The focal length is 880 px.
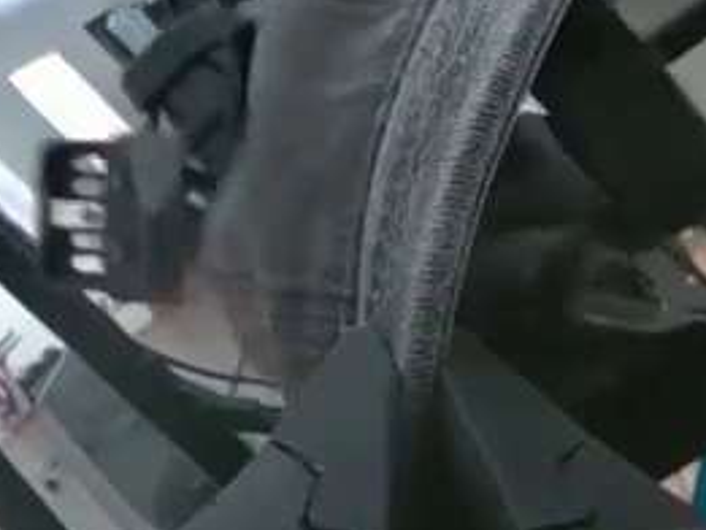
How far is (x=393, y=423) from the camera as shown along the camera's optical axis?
8.0 cm

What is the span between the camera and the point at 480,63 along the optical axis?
10.6 cm

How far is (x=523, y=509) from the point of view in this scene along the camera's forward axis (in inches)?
2.58

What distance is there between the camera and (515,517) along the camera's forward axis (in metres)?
0.066

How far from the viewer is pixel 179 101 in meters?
0.389

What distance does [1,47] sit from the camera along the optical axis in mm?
4846

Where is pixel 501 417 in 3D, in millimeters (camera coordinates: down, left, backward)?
(14, -13, -80)

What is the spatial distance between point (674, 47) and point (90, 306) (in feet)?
2.235

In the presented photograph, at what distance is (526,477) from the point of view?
70 millimetres

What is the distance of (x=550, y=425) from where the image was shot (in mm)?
79

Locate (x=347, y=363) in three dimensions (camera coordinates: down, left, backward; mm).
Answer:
(10, 1, -92)

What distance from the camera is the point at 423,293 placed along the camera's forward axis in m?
0.097

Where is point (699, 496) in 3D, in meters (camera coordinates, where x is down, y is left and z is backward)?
(0.140, -0.210, -0.550)
